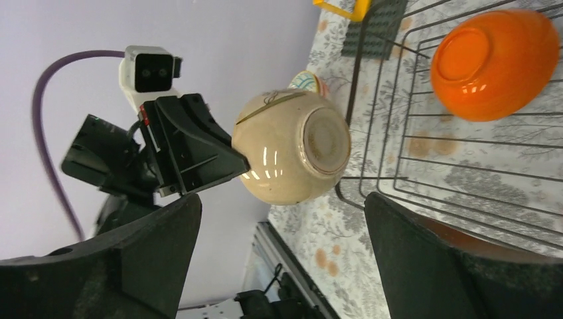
### Suppose the dish rack at pixel (x=474, y=173) moved straight down the image without any sideways drift. Would it end up in the left half of the frame?
No.

### If you counted objects on each side of the photo's vertical midline, which side's count, right or left, would leave out the dish rack at pixel (x=474, y=173)?
Left.

